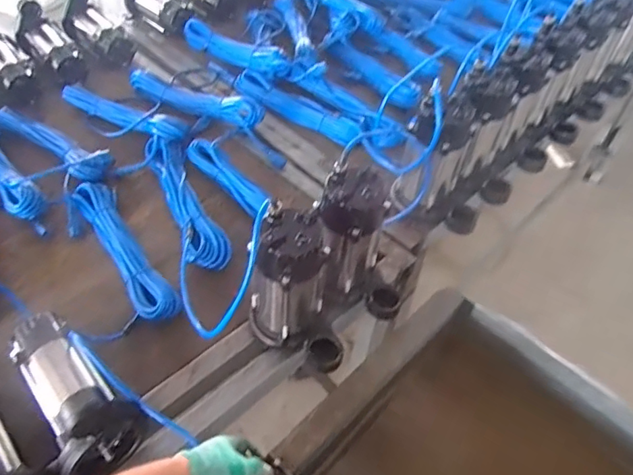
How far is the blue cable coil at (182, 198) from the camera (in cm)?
99.1
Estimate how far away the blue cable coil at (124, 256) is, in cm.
92.2
